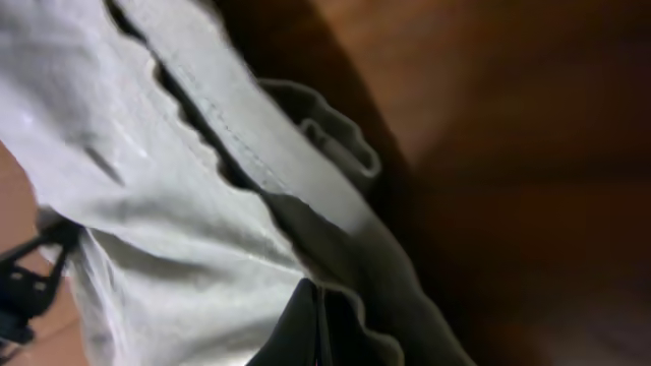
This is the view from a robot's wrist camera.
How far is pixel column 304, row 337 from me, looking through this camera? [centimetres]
About 6.1 cm.

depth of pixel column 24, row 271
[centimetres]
I'd say 32.4 cm.

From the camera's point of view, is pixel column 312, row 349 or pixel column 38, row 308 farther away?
Pixel column 38, row 308 is deeper.

